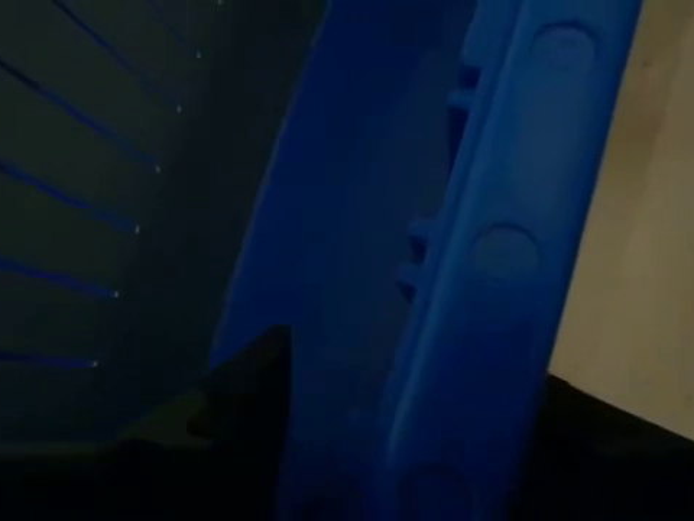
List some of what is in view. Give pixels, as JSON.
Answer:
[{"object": "grey slotted divider", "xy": [22, 248]}]

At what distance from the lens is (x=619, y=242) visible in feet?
0.839

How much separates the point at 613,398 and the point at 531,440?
0.208 meters

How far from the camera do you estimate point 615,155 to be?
0.882 ft

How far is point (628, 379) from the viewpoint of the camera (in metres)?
0.237

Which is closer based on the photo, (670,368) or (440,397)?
(440,397)

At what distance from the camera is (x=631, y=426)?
0.210ft

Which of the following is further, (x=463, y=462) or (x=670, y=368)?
(x=670, y=368)

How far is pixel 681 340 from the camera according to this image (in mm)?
235

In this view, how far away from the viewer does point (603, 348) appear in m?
0.244

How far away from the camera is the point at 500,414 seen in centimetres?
6.4

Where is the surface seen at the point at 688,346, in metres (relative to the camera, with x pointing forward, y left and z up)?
(0.233, -0.167, -0.042)

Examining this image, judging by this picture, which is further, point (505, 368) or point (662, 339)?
point (662, 339)

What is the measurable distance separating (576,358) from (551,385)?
0.194 metres

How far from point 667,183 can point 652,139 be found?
1.06 inches

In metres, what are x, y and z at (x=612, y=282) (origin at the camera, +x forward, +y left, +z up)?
(0.251, -0.140, -0.012)

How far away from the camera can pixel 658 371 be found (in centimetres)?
23.4

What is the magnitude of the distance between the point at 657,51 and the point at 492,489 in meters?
0.308
